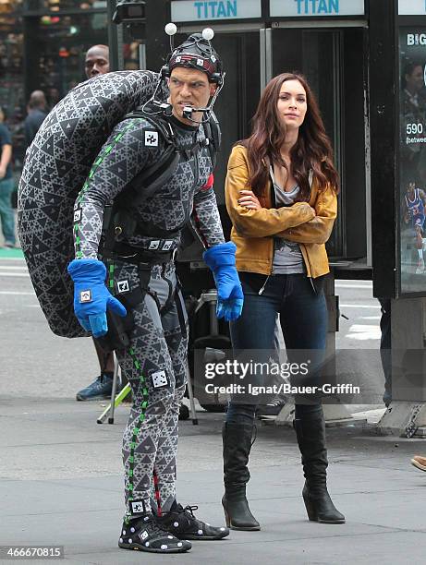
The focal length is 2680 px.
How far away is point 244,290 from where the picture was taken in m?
11.8

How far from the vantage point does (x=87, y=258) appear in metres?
10.1

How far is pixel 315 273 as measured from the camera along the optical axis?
11.8 m

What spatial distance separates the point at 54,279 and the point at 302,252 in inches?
71.5

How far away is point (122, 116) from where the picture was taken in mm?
10636

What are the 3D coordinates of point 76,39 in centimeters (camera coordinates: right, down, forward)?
(-267, -476, 5244)

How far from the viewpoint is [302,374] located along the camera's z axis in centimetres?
1205

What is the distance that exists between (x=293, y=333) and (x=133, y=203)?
4.63ft

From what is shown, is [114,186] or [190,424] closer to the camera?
[114,186]

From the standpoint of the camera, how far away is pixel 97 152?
10.6 m

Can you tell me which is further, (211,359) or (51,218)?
(211,359)

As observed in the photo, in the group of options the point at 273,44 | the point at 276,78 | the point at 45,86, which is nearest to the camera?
the point at 276,78

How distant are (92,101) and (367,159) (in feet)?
17.5

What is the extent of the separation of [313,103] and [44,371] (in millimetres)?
10263

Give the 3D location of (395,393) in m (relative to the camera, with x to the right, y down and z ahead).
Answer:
(1.11, 0.68, 16.31)

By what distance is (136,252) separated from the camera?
10664 mm

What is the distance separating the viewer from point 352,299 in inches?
1204

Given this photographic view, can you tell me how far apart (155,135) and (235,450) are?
171 cm

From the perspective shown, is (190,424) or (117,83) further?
(190,424)

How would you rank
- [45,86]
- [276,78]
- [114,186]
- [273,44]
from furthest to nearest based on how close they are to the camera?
[45,86] → [273,44] → [276,78] → [114,186]

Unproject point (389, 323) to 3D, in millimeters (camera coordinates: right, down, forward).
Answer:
(1161, 270, 17633)

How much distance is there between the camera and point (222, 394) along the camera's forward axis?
16889 mm

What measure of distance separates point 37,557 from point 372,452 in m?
5.29
